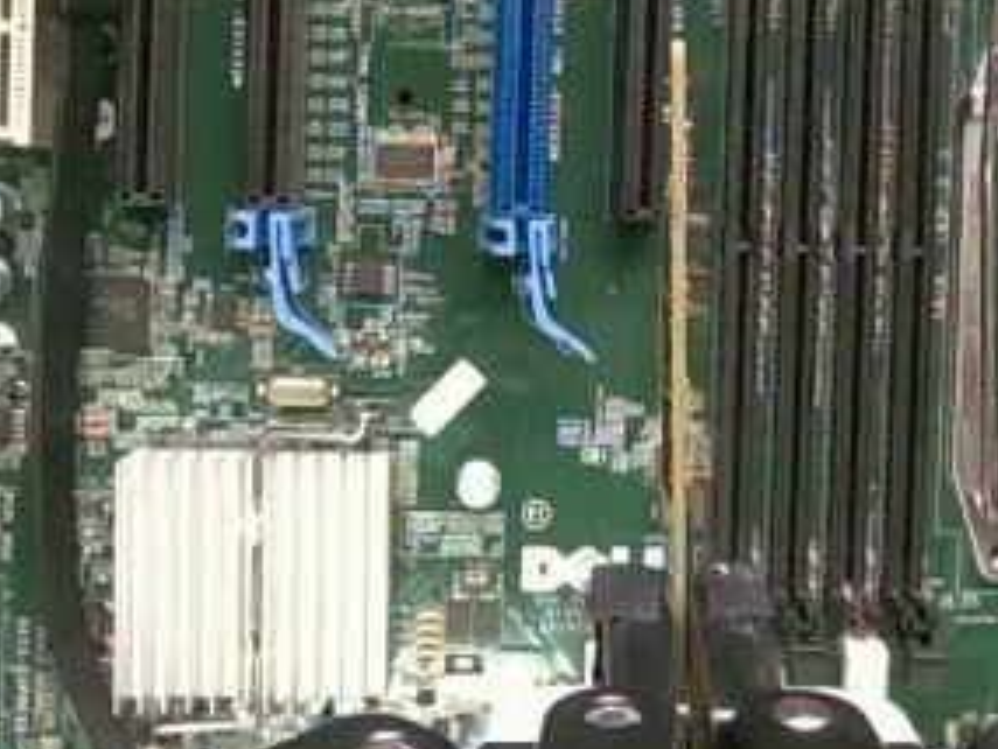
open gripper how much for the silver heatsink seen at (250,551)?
Probably around 4.4cm.

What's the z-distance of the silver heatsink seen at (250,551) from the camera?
The silver heatsink seen at (250,551) sits about 22.6cm away.

